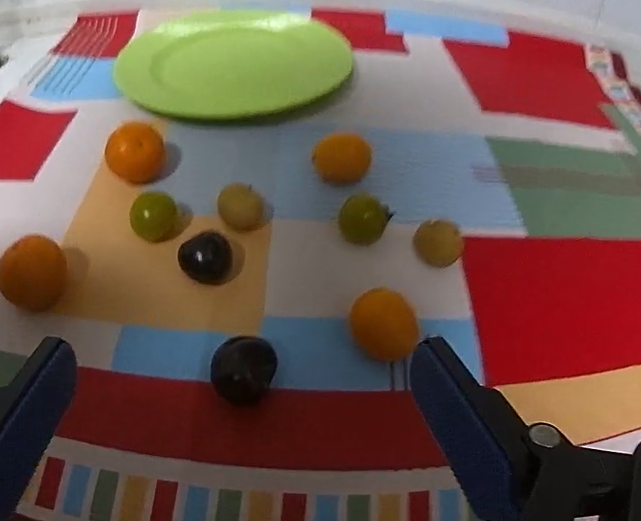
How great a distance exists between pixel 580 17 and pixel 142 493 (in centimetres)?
66.3

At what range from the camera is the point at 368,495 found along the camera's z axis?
17.2 cm

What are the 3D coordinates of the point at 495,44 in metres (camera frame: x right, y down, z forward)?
(0.217, -0.244, 0.458)

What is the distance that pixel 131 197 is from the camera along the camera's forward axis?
268mm

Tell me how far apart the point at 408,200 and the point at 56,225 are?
0.23 metres

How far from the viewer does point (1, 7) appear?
16.19 inches

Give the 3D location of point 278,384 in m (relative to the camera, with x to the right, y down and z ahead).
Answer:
(-0.018, 0.058, 0.202)

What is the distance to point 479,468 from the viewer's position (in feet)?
0.26

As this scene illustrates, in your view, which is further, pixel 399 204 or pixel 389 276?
pixel 399 204

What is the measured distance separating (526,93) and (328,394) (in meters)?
0.37

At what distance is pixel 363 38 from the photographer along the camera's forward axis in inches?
17.23

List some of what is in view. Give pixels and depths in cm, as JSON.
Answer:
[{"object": "green fruit", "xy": [154, 216], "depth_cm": 23.3}, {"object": "dark plum", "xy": [244, 370], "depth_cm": 18.2}, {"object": "green plate", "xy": [232, 65], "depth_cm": 37.9}, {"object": "small orange", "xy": [382, 322], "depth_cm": 19.9}, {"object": "yellowish fruit", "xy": [240, 207], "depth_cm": 24.5}]

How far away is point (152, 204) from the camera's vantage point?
0.23m

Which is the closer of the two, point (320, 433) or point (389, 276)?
point (320, 433)

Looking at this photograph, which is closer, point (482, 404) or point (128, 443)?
point (482, 404)

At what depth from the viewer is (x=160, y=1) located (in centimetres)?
43.5

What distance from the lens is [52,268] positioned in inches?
7.81

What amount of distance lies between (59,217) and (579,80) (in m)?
0.55
